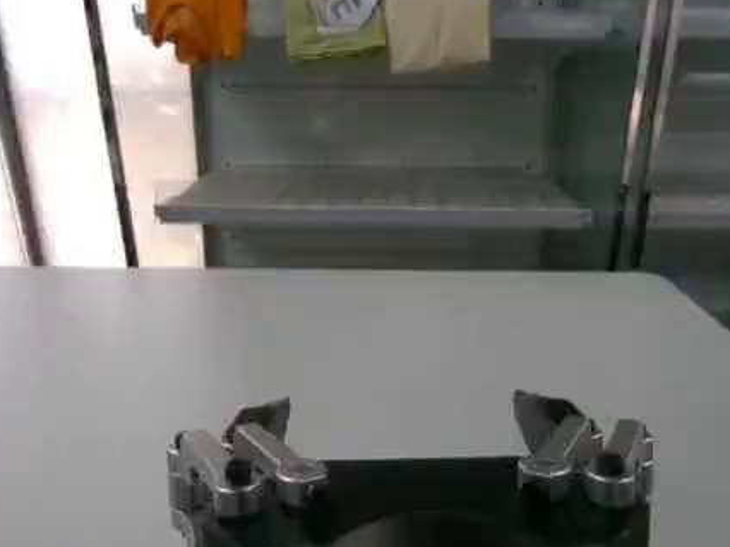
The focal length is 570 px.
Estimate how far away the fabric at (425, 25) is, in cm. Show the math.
Real span ≈ 18.7 cm
Opposite edges: (387, 28), (488, 21)
Apparent span = √((488 - 387)² + (28 - 21)²) = 101 px
Distance from the camera = focal length · real span / apparent span = 570 · 18.7 / 101 = 105.5 cm
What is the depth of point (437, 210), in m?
1.161
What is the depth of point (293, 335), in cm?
49.9
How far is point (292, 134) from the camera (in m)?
1.496
